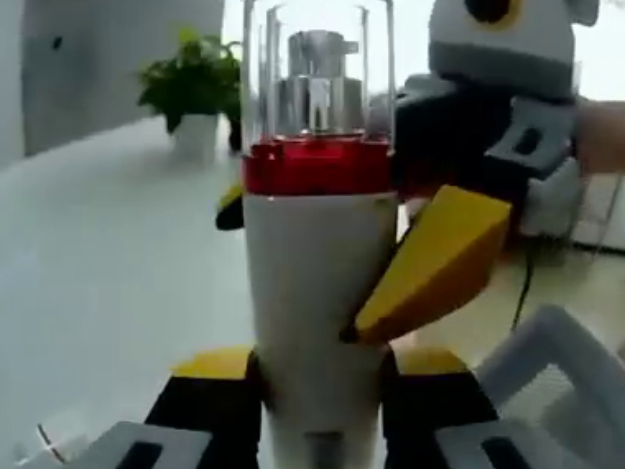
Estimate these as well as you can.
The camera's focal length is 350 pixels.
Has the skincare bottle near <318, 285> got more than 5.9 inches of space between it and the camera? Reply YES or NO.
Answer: NO.
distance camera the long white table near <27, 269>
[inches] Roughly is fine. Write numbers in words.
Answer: Sixteen inches.
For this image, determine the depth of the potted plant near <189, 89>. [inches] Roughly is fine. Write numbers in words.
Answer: Thirty-two inches.
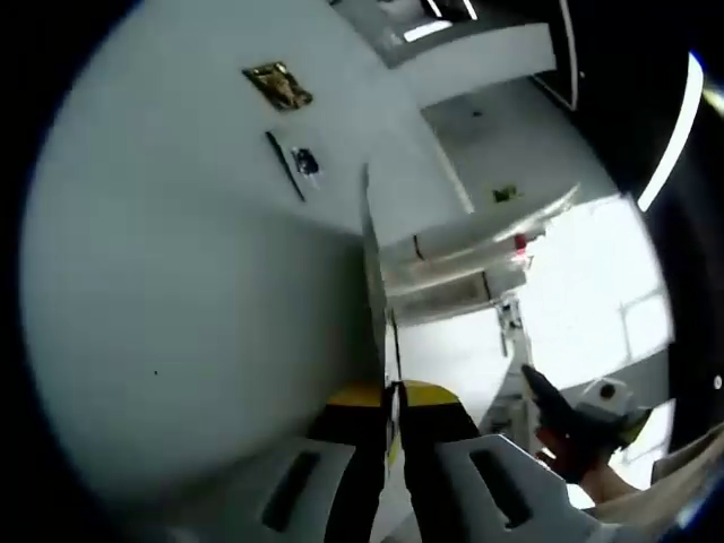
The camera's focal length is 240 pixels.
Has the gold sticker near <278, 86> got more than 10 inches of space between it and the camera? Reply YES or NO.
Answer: NO.
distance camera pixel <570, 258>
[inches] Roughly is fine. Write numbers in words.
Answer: Seventy-one inches.
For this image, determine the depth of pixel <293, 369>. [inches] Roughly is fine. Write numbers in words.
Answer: Four inches.
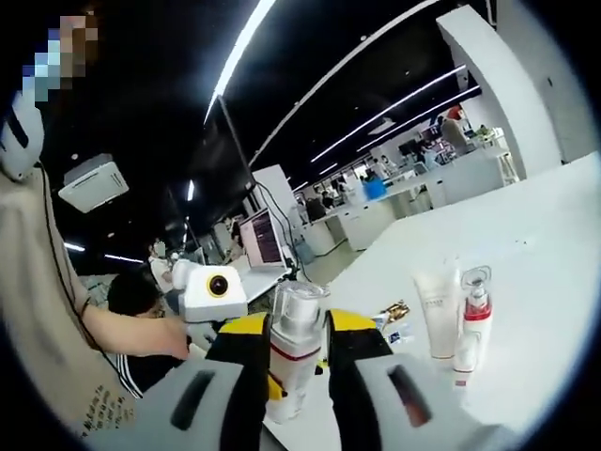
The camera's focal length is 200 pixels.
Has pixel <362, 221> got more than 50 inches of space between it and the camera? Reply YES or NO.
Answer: YES.
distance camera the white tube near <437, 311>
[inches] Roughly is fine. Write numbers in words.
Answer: Seven inches.
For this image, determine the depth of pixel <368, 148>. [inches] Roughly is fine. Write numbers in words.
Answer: One hundred ninety-three inches.
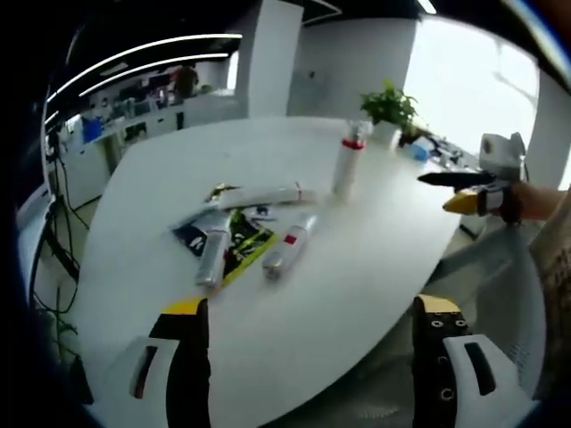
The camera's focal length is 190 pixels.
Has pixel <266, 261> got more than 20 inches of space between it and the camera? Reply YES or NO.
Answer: NO.
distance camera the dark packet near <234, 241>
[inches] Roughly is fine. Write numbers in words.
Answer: Eleven inches.
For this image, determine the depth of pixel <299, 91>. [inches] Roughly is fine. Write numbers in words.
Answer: One hundred ten inches.
